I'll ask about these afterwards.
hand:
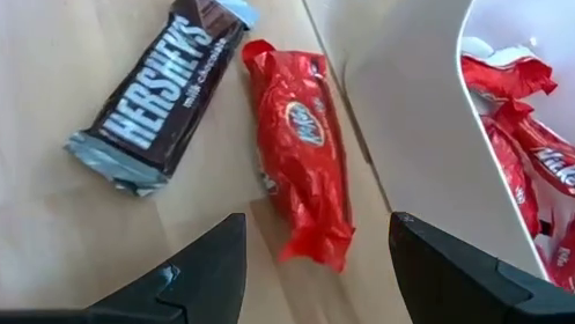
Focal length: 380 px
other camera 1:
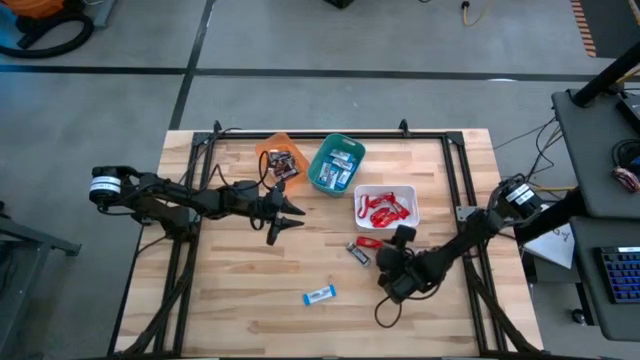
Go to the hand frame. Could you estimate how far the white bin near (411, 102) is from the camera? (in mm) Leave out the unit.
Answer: 133
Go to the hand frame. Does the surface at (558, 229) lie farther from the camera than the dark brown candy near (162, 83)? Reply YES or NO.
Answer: YES
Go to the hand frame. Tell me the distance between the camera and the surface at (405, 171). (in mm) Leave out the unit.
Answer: 145
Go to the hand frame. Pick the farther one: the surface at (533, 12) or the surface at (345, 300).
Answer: surface at (533, 12)
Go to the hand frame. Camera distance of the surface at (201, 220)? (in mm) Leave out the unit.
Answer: 126
